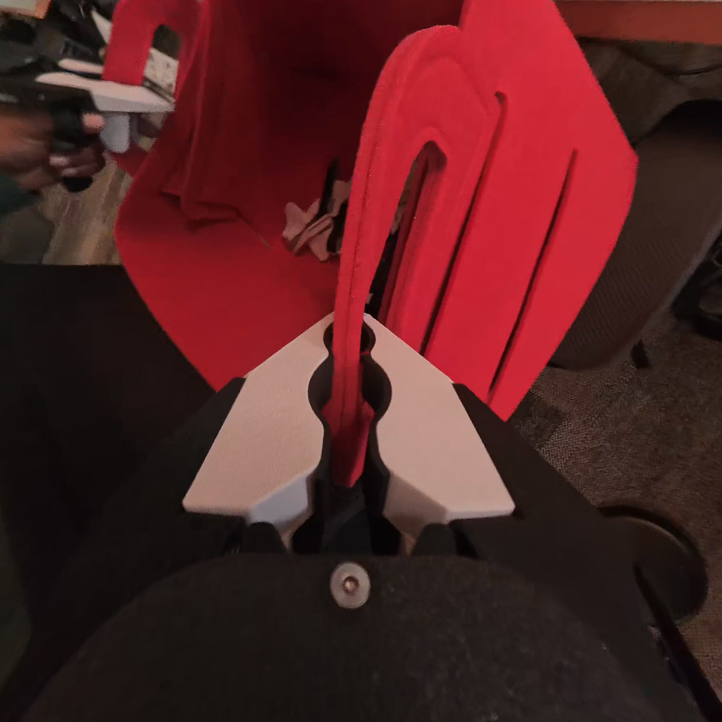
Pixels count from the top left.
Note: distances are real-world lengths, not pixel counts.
**Question:** Between the point at x=594, y=510 and the point at x=67, y=162, what's the distance? Tell me briefly.
**Answer:** 0.480 m or so.

**Question:** Which object has the greater depth, the point at x=24, y=391 or the point at x=47, y=7? Answer in a sentence.
**Answer:** That's the point at x=47, y=7.

**Question:** Taking the point at x=594, y=510 as the closer one, how much farther is the point at x=67, y=162? Answer in a sentence.
**Answer:** The gap is 0.256 m.

**Question:** How much more distant than the point at x=389, y=406 is the point at x=212, y=32? Tell me briefly.
**Answer:** Around 0.167 m deeper.

**Question:** Tell me the distance between the camera and the point at x=288, y=15. Tell me briefly.
**Answer:** Around 0.236 m.

**Question:** what's the real distance the point at x=288, y=15 to the point at x=47, y=7
Tell me briefly.
**Answer:** Just about 1.820 m.

